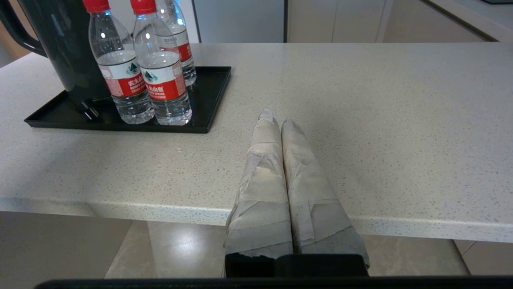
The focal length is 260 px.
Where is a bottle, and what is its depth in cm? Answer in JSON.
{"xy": [155, 46], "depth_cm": 38.1}
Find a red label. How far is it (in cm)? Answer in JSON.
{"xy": [166, 90], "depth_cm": 42.1}
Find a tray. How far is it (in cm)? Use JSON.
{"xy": [57, 115], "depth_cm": 50.8}
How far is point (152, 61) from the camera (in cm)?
39.1
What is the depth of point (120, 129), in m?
0.46
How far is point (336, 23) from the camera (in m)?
1.76
